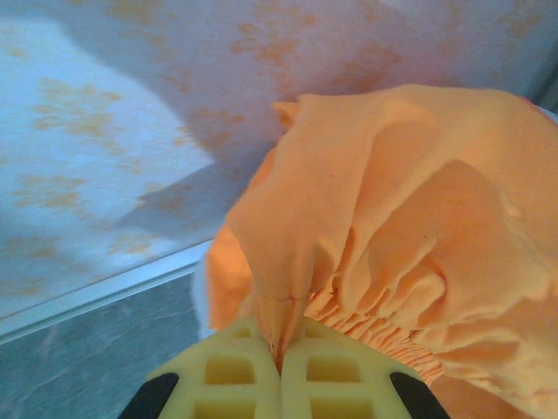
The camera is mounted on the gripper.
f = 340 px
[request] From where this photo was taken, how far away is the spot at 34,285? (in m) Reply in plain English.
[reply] The camera sees the spot at 34,285 at a depth of 0.398 m.
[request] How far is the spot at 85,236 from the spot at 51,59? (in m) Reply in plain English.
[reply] The estimated distance from the spot at 51,59 to the spot at 85,236 is 0.206 m.
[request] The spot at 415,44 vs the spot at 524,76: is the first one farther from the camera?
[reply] no
